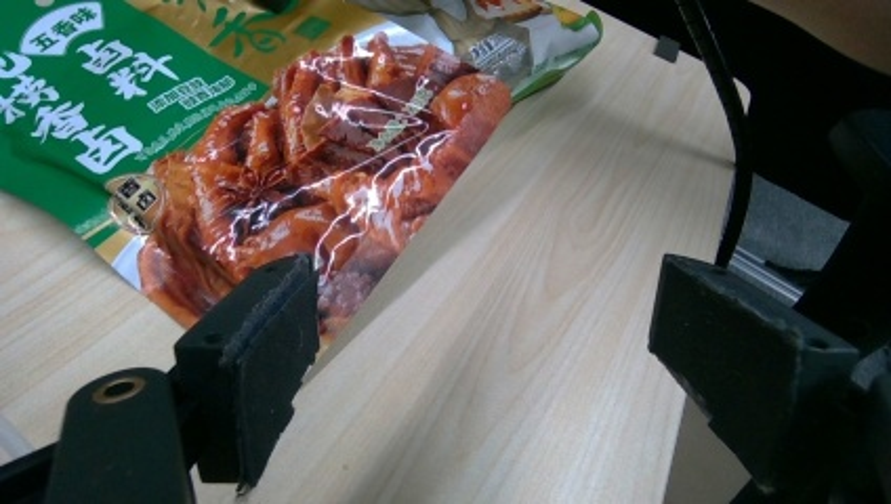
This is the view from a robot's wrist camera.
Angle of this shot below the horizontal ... 50 degrees
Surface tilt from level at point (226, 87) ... 13 degrees
